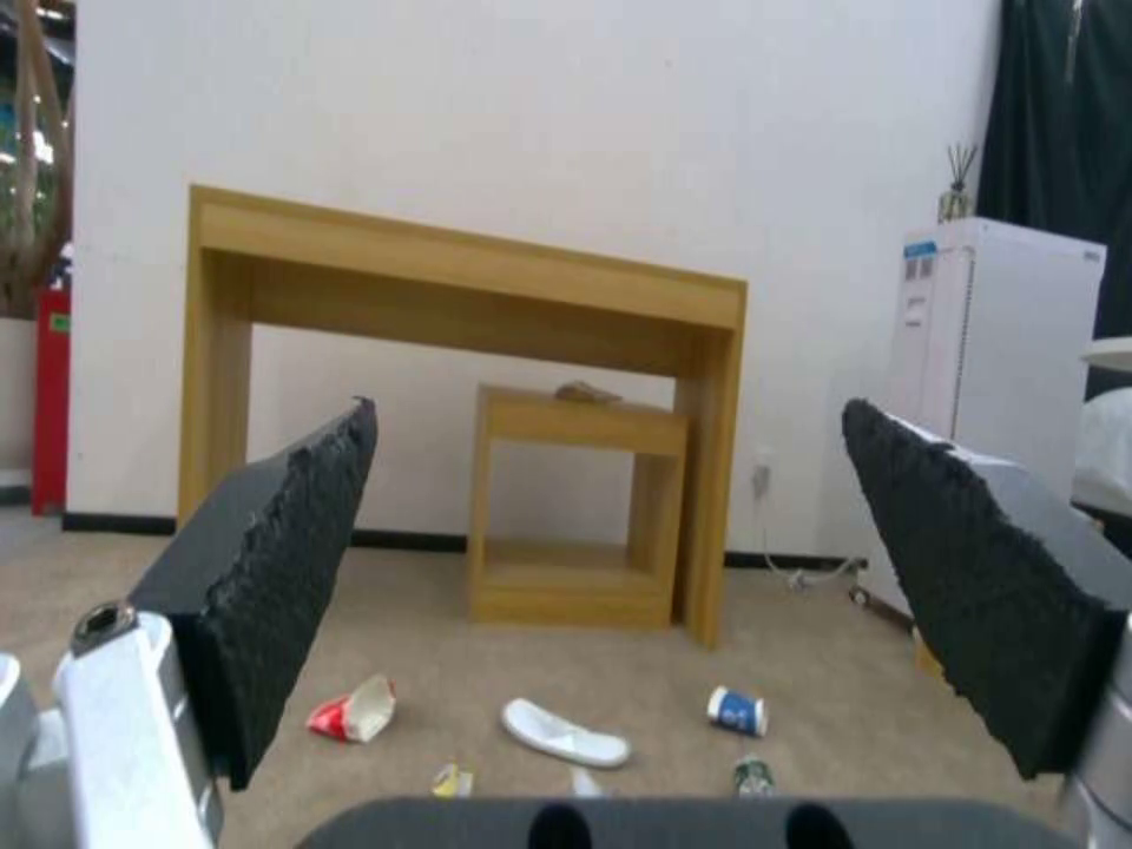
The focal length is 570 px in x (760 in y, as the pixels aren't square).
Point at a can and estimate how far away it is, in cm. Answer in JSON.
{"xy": [737, 711], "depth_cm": 120.6}
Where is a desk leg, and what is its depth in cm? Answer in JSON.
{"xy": [709, 387], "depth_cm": 163.4}
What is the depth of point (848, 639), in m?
1.740
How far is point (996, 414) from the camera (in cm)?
173.9
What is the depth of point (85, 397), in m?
1.722
